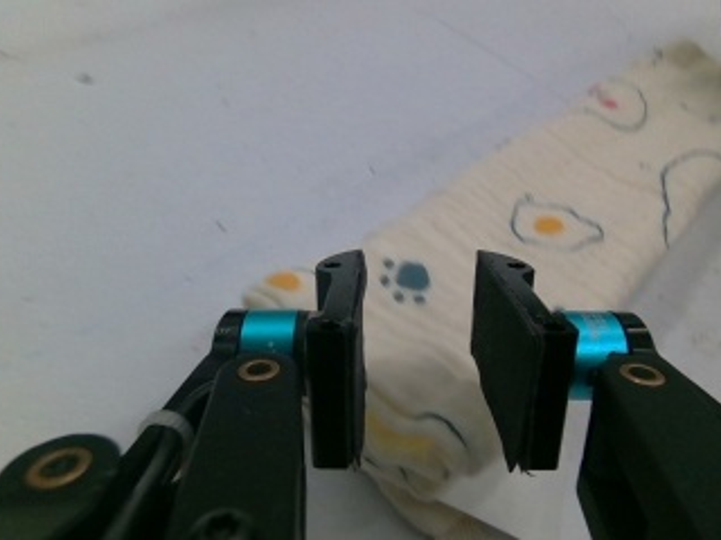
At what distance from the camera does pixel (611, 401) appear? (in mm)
About 66 mm from the camera.
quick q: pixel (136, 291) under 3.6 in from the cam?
No
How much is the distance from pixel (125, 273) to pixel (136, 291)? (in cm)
0.8 cm or so.
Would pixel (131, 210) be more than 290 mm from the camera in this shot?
No
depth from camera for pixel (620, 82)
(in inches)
9.2 in from the camera.
